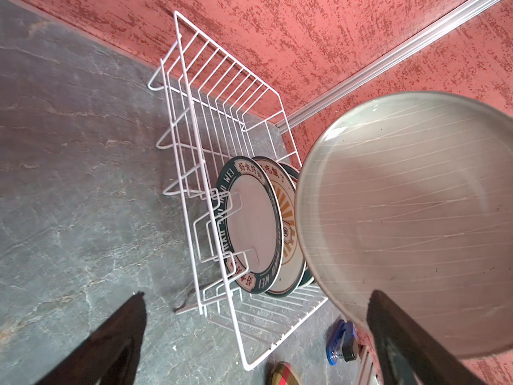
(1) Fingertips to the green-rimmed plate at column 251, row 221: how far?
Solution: Estimated at 0.259 metres.
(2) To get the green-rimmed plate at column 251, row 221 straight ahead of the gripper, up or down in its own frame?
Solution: You'd move down.
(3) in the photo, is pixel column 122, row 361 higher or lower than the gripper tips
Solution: Pixel column 122, row 361 is lower in the photo.
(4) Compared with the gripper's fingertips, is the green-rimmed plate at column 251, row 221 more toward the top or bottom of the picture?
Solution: The green-rimmed plate at column 251, row 221 is closer to the top edge than the gripper's fingertips.
